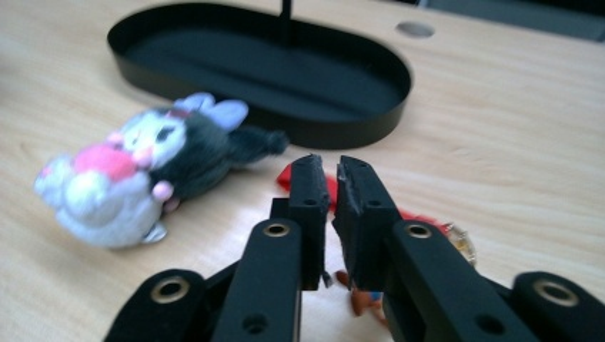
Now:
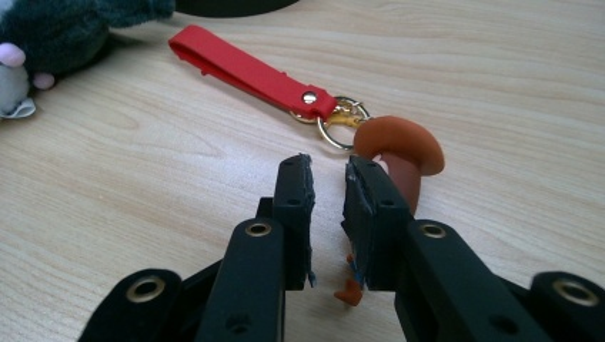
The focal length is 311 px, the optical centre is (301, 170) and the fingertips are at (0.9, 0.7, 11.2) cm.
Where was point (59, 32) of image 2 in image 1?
[203, 172]
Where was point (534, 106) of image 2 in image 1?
out of view
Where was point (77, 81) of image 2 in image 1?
[197, 204]
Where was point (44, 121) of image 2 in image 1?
[169, 244]
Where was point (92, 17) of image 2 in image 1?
[227, 159]
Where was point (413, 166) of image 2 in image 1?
out of view
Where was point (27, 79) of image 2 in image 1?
[162, 205]
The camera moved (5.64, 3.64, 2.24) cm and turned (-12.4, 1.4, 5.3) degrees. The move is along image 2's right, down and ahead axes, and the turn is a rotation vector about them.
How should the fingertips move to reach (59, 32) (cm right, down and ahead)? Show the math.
Same point in image 1: (203, 172)
Lens distortion: small
With the camera's turn undone = (203, 172) rotated by (12.4, -1.4, -5.3) degrees = (190, 113)
Parallax in x = 190 − 59 = 131 px
Pixels from centre = 190 − 301 = -111 px
Depth = (focal length × move right − pixels from centre × move ahead) ÷ parallax = (311 × 5.64 − (-111) × 2.24) ÷ 131 = (1754.04 − (-248.64)) ÷ 131 = 2002.68 ÷ 131 = 15.3 cm
Right of the camera ≈ -12.1 cm
Down from the camera ≈ -6.9 cm
From the fingertips = (right, down, depth) − fingertips = (-12.1, -6.9, 15.3) − (0.9, 0.7, 11.2) = (-13.0, -7.6, 4.1) cm
Would the fingertips close on that exact spot? no
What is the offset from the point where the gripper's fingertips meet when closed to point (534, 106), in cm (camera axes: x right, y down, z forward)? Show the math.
Same point in image 1: out of view, so can't triangulate
Depth ≈ 17.3 cm
Right of the camera = (x − centre x) × depth ÷ focal length = (534 − 301) × 17.3 ÷ 311 = 13.0 cm
Down from the camera = (y − centre y) × depth ÷ focal length = (106 − 170) × 17.3 ÷ 311 = -3.6 cm
From the fingertips = (right, down, depth) − fingertips = (13.0, -3.6, 17.3) − (0.9, 0.7, 11.2) = (12.1, -4.3, 6.1) cm
Would the fingertips close on that exact spot? no
